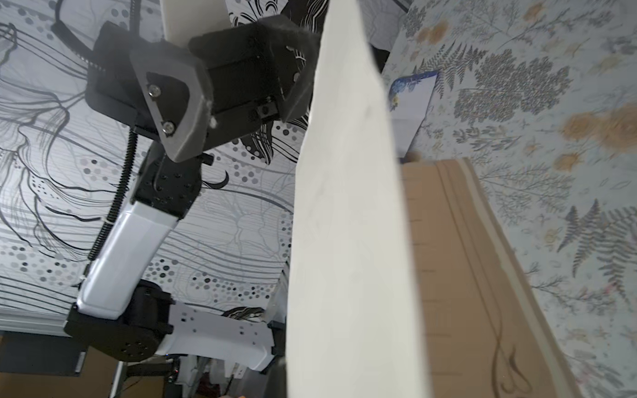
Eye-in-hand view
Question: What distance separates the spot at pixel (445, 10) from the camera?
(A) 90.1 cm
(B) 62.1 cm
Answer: (B)

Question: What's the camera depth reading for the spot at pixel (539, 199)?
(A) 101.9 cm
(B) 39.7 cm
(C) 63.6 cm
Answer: (B)

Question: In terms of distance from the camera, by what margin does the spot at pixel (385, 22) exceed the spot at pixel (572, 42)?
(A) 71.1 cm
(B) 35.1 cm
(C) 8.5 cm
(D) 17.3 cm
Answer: (B)

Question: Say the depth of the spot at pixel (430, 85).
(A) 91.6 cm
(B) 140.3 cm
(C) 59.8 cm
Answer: (C)

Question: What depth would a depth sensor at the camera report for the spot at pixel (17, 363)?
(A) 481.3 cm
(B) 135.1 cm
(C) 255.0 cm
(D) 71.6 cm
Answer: (D)

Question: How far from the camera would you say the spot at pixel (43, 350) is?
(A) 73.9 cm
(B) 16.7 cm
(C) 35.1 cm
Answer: (A)

